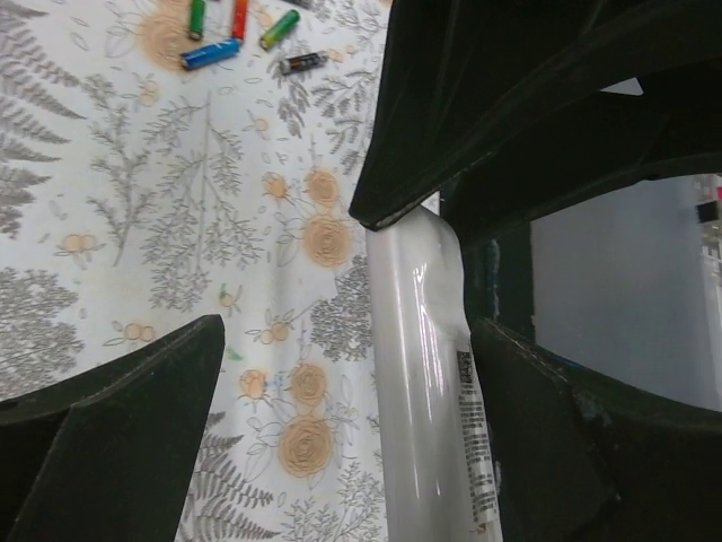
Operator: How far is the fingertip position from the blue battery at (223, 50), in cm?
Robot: 25.6 cm.
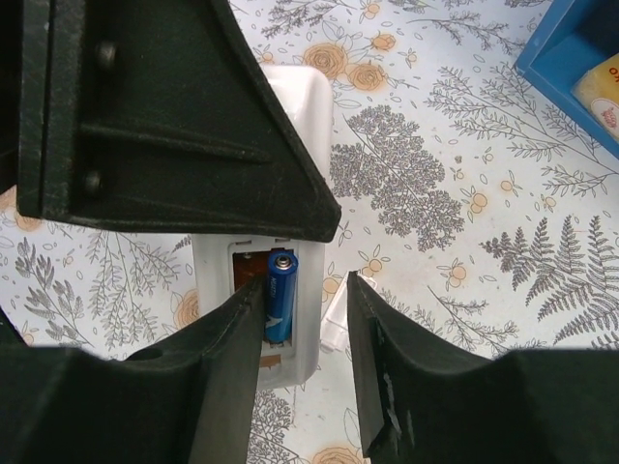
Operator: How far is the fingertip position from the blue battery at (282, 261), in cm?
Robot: 2.2 cm.
